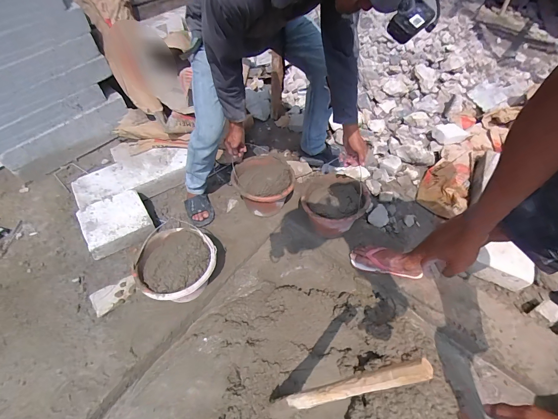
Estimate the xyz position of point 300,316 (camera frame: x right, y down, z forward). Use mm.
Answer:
(76, 370, 1033)

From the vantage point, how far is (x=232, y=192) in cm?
138.0

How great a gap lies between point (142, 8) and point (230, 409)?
221.4 centimetres

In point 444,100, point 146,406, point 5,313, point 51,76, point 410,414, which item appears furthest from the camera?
point 444,100

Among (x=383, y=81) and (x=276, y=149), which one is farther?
(x=383, y=81)

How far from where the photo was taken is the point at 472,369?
93.8cm

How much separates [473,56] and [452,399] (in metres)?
1.808

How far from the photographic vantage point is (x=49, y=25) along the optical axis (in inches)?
44.30

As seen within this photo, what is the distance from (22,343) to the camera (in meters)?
0.983

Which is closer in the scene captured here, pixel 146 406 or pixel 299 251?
pixel 146 406

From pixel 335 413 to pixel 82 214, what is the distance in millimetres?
1124

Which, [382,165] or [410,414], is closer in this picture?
[410,414]

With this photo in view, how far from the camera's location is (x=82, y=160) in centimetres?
148.2

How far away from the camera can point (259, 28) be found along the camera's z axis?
74.9cm

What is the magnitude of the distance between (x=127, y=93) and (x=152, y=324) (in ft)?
3.487

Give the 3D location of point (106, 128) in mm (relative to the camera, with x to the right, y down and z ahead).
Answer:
(-860, -402, 1487)

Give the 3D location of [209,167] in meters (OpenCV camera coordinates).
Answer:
(-0.267, -0.159, 1.137)

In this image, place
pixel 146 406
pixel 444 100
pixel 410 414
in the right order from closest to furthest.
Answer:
pixel 410 414 < pixel 146 406 < pixel 444 100

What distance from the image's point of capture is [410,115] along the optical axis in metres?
1.592

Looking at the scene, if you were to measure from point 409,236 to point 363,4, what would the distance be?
0.901 m

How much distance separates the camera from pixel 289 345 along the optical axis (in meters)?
0.980

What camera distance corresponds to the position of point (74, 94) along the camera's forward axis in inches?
52.09

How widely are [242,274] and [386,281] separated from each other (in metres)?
0.517
